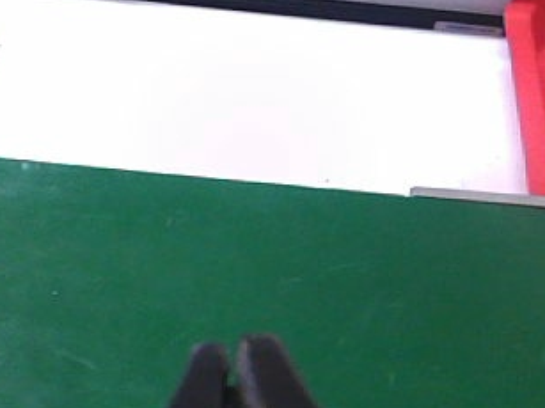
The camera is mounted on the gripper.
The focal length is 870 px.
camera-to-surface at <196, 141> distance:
44.4 cm.
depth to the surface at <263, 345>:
11.4 cm.
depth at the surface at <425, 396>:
29.9 cm.
